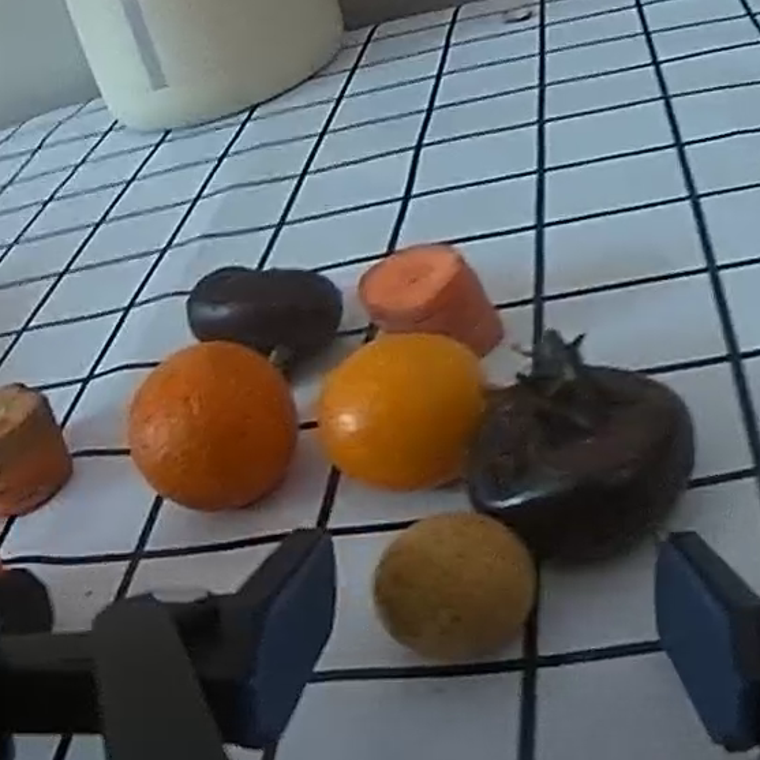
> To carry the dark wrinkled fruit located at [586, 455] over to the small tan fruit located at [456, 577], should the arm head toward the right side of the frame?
no
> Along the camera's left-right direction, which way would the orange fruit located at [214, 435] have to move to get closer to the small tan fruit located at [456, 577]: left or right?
right
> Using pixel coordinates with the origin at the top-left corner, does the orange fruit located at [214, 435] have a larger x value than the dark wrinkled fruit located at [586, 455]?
no
